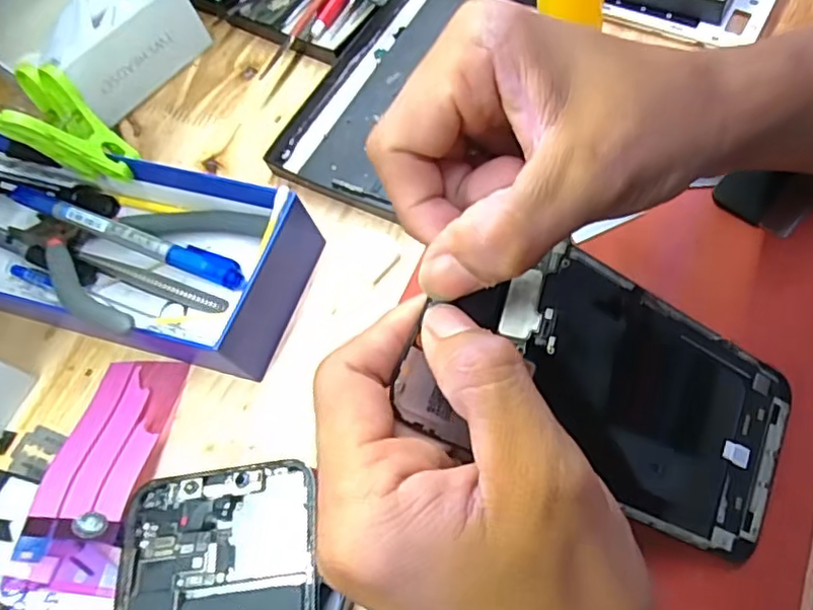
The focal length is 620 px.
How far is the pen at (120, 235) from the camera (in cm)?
31.8
